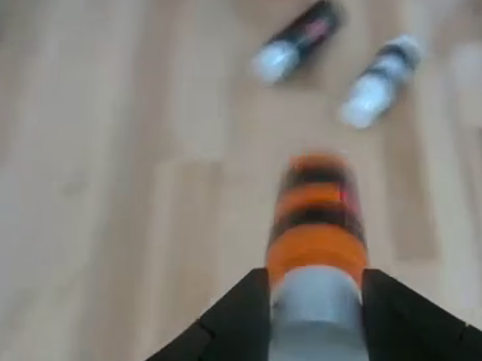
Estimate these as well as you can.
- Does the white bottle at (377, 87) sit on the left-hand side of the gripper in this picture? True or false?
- false
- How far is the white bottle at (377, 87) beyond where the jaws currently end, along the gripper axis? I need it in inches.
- 10.8 inches
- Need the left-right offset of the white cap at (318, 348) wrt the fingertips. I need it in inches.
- 0.1 inches to the left
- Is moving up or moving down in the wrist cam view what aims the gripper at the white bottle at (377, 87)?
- up
